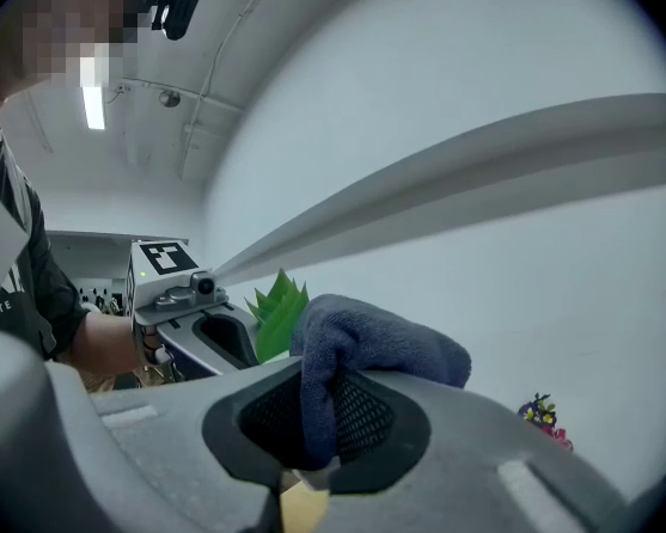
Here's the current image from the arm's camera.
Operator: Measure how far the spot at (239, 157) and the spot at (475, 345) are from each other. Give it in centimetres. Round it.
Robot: A string stretched from the spot at (239, 157) to the spot at (475, 345) would measure 172 cm.
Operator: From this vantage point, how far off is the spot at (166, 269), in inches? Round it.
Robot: Relative to the camera, the spot at (166, 269) sits at a depth of 5 in.
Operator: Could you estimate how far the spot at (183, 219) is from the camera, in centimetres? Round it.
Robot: Relative to the camera, the spot at (183, 219) sits at a depth of 212 cm.
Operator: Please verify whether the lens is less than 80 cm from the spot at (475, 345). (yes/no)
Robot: yes
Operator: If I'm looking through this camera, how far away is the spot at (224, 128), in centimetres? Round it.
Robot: Along the camera's viewing axis, the spot at (224, 128) is 148 cm out.
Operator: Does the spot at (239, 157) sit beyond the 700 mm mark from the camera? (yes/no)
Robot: yes
